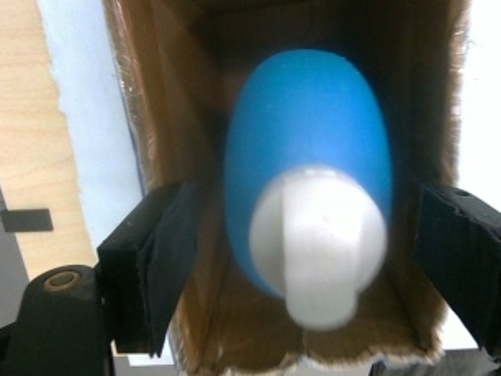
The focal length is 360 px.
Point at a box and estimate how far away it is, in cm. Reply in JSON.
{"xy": [197, 31], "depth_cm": 19.1}
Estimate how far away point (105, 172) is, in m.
0.29
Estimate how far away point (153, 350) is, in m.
0.07
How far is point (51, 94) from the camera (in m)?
0.28
